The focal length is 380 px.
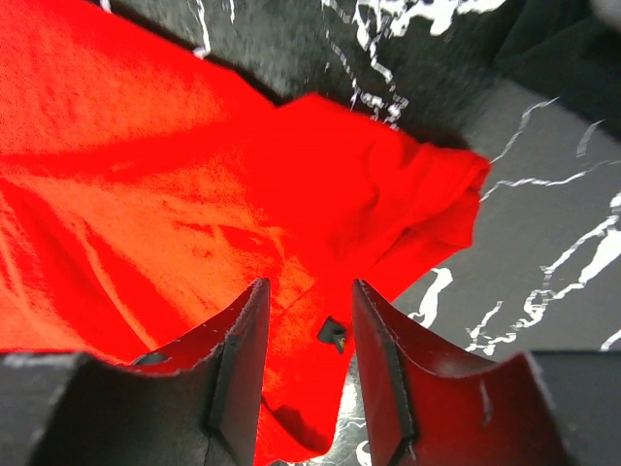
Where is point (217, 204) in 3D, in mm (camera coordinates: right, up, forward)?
(-42, 14, 167)

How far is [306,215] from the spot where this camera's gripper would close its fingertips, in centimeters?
3.4

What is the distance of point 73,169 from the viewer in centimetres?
17.4

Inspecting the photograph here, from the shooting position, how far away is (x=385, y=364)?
82 millimetres

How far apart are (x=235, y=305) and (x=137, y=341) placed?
12.9cm

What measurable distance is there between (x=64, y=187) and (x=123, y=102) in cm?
5.3

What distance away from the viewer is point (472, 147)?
156 millimetres

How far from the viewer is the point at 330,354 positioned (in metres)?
0.209

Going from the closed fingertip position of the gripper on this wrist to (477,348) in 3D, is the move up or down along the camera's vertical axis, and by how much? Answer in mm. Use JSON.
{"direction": "down", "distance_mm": 40}

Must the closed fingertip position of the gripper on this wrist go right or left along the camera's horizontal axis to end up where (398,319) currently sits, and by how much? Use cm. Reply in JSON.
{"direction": "right", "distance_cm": 2.4}

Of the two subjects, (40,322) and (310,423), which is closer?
(40,322)

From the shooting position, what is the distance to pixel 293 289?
0.635 feet

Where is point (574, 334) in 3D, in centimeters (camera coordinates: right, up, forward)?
(13.1, -4.9, 18.9)

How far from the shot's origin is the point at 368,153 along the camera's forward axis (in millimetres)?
151

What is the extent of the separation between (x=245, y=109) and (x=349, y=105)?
4.3 centimetres

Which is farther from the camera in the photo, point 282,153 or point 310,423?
point 310,423

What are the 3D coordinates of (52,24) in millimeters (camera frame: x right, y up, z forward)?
(-104, 85, 150)

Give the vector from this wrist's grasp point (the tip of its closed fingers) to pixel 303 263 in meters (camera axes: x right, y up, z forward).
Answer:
(-0.003, 0.007, 0.030)

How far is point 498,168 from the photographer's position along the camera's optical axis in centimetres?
15.9

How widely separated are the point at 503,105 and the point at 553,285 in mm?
91

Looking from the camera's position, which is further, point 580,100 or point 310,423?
point 310,423

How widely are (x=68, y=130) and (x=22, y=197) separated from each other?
4.5 cm

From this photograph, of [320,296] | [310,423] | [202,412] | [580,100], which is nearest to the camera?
[202,412]

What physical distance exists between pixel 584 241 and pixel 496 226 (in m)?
0.039

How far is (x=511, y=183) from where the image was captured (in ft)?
0.527

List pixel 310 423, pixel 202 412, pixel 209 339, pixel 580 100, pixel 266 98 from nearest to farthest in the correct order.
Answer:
pixel 202 412
pixel 209 339
pixel 580 100
pixel 266 98
pixel 310 423

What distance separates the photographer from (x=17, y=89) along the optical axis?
164 millimetres
